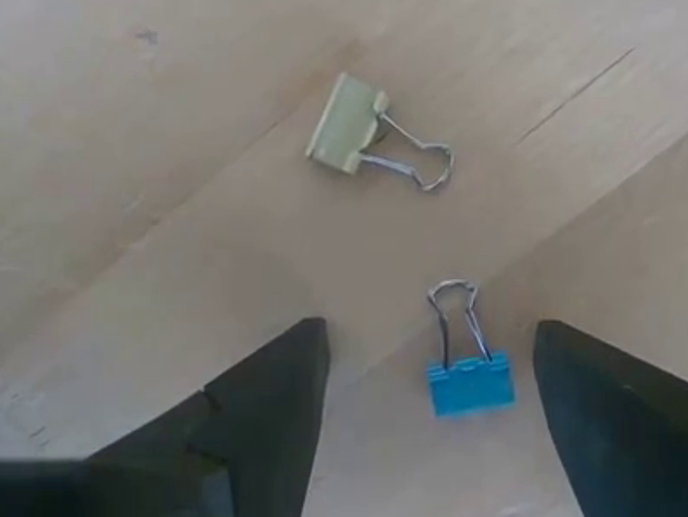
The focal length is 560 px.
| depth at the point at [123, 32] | 8.4 cm. |
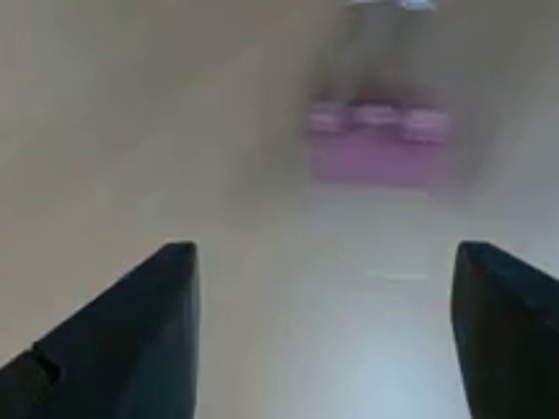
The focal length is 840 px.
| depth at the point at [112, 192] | 12.1 cm. |
